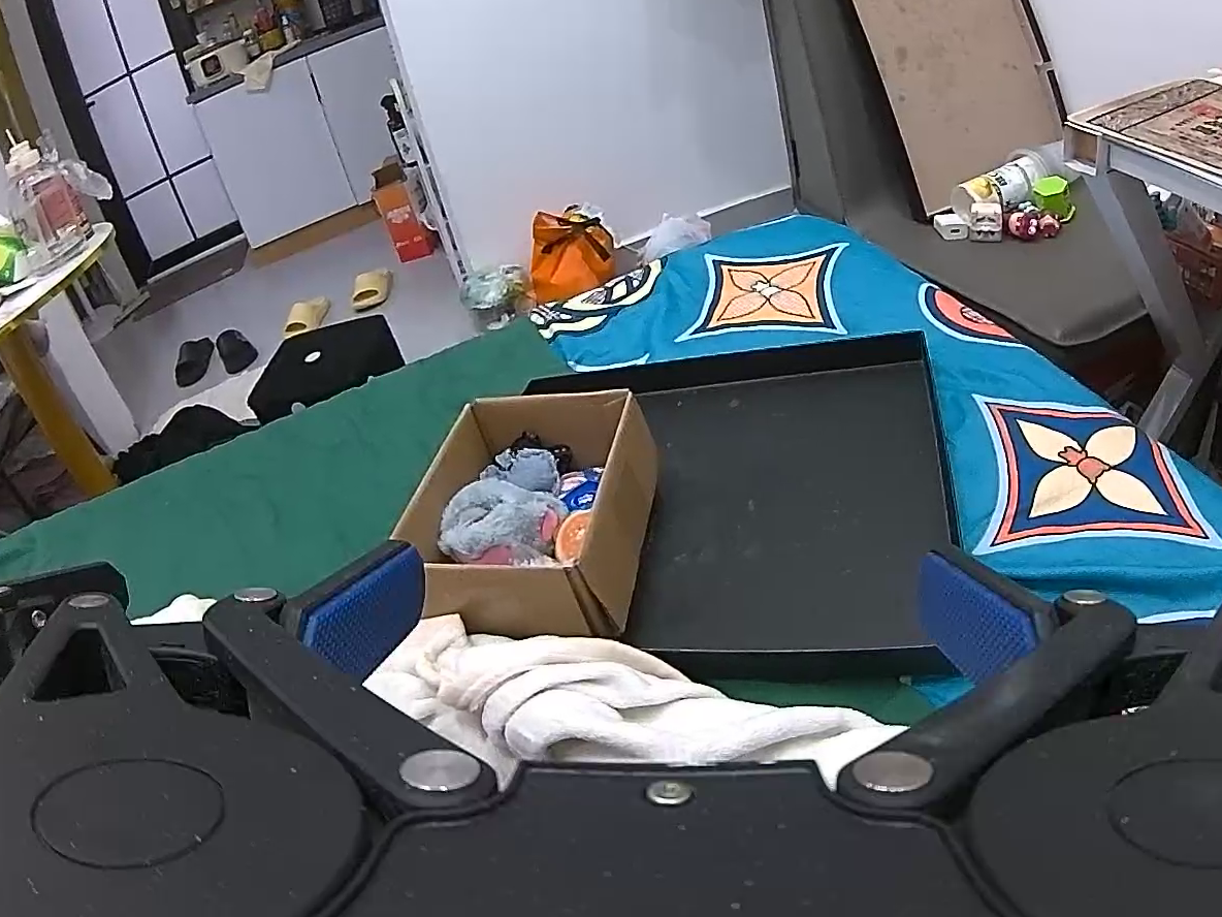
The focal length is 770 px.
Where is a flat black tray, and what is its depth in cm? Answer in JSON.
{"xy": [792, 497], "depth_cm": 60.0}
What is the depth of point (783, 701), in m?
0.447
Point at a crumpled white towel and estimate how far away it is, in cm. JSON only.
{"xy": [605, 690], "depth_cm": 41.8}
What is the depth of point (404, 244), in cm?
230.4
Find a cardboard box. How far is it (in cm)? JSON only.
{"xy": [502, 595], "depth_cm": 47.2}
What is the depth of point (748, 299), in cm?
86.9
